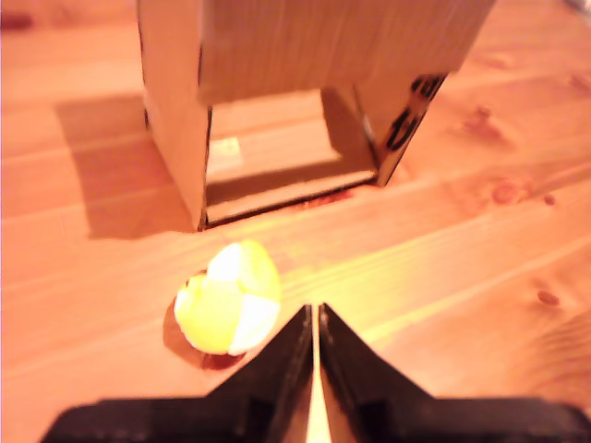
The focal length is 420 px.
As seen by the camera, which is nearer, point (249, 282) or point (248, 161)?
point (249, 282)

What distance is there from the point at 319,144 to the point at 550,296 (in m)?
0.20

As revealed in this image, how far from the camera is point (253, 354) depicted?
23.1 cm

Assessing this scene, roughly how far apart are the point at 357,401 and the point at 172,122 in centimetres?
21.3

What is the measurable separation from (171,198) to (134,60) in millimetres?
149

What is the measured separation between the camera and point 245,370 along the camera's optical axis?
0.286ft

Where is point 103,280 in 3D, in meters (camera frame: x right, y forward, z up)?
(-0.110, 0.237, -0.031)

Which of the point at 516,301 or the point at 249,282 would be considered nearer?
the point at 249,282

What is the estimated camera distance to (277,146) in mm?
295

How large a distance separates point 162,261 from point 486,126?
1.069 ft

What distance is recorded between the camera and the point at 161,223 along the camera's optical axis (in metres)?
0.27

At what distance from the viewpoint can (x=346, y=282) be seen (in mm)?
271

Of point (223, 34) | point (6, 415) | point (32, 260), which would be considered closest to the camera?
point (223, 34)

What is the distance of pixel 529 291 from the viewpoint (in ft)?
0.98

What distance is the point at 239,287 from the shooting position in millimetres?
199

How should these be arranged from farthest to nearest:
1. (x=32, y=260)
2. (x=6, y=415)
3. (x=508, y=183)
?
(x=508, y=183), (x=32, y=260), (x=6, y=415)

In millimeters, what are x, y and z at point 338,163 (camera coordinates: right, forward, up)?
(30, 310, 46)

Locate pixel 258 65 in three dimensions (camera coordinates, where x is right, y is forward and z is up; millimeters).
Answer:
(-18, 185, 71)

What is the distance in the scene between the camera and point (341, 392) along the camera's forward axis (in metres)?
0.08

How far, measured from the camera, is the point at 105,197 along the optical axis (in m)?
0.27

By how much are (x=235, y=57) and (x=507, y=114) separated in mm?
345

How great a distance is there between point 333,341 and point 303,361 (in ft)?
0.04

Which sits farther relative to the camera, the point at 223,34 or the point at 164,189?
the point at 164,189
